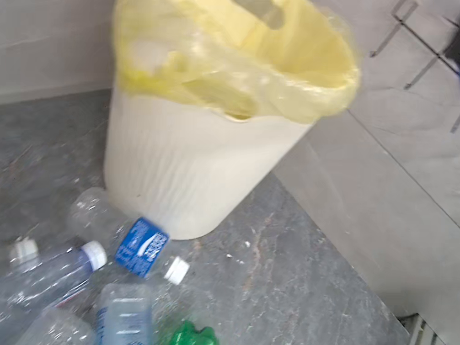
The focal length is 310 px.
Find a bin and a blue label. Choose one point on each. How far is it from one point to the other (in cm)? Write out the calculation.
Bin: pixel (236, 64), depth ≈ 23.5 cm
Blue label: pixel (144, 241), depth ≈ 38.2 cm
Offset in the image plane ≈ 18.2 cm
Depth offset = 38.2 − 23.5 = 14.7 cm
Distance = √(offset in the image plane² + depth offset²) = √(18.2² + 14.7²) = 23.4 cm
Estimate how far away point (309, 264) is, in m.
0.576
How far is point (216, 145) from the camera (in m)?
0.313
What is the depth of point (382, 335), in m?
0.560
